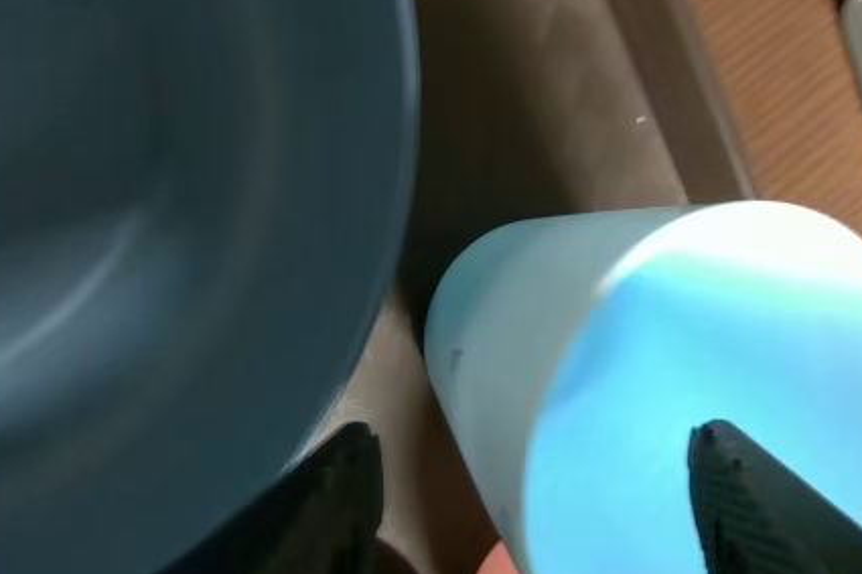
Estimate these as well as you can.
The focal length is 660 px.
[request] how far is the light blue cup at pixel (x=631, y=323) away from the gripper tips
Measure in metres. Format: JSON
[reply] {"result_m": 0.075}
